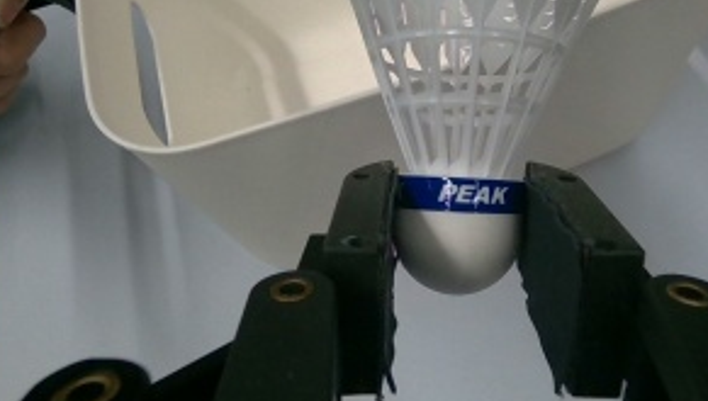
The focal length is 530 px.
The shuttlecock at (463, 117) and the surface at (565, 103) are 0.159 m apart.
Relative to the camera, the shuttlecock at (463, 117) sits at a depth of 0.077 m.
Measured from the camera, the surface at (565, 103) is 0.215 m away.
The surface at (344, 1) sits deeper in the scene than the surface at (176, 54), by 0.067 m.
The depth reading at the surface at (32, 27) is 0.298 m.
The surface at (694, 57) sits 0.317 m from the camera.
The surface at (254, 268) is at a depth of 0.309 m.
